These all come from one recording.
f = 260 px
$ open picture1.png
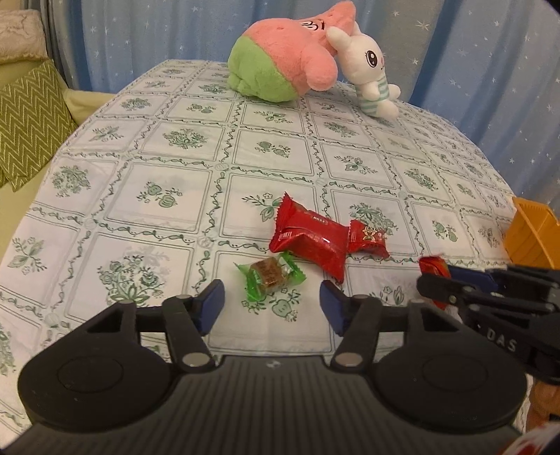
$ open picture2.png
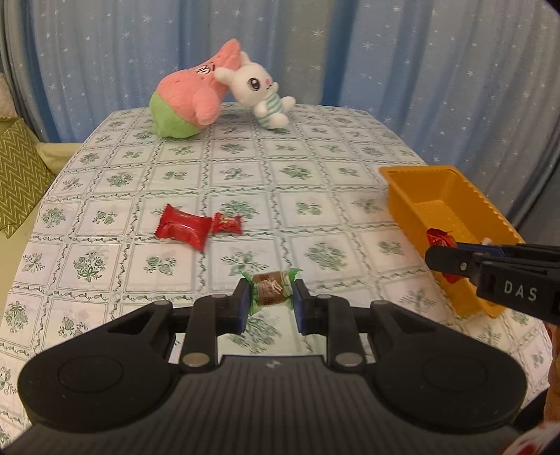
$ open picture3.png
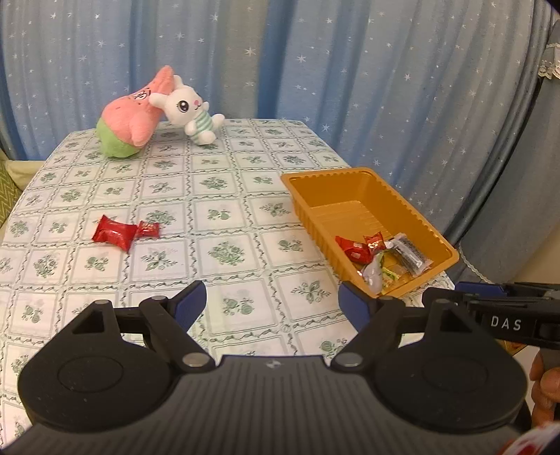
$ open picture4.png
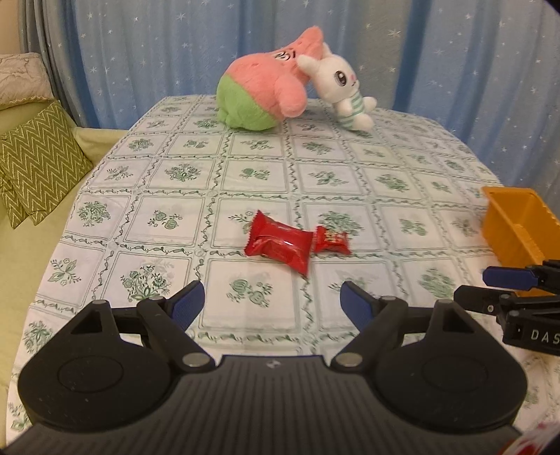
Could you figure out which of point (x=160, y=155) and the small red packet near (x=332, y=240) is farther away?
point (x=160, y=155)
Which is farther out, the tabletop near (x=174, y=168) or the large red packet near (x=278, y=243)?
the tabletop
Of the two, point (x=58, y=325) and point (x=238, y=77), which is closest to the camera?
point (x=58, y=325)
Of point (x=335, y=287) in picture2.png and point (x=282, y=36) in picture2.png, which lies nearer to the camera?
point (x=335, y=287) in picture2.png
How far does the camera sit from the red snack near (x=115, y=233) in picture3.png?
around 341 mm
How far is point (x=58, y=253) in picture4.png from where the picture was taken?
around 226 mm
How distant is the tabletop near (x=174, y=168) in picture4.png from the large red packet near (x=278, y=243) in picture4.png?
around 206 mm
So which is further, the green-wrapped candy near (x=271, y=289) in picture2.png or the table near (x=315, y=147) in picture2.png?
the table
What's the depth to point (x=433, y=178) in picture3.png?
around 1107 mm
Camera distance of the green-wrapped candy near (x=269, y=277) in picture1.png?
around 168 mm
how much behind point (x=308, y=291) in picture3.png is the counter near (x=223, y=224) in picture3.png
around 74 mm
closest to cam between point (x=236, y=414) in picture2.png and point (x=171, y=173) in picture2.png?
point (x=236, y=414) in picture2.png
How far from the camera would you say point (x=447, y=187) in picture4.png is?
around 375 mm
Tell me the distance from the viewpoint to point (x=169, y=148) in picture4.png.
around 392 mm
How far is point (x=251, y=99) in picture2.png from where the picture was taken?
around 494 mm
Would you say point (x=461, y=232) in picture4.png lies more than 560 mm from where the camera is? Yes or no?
no
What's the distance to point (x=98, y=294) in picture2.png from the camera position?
around 245 mm
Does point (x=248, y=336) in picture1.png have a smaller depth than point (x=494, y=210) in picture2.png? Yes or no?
yes
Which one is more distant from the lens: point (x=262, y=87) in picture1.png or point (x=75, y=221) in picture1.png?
point (x=262, y=87) in picture1.png
